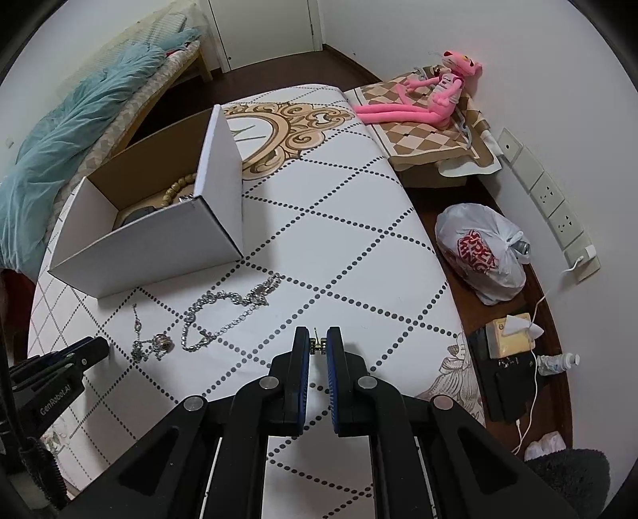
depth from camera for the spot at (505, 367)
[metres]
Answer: Roughly 0.451 m
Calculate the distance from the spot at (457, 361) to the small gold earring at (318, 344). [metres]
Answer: Roughly 0.090 m
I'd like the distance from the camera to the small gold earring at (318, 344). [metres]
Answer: Roughly 0.137 m
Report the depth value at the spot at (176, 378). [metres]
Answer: Roughly 0.142 m
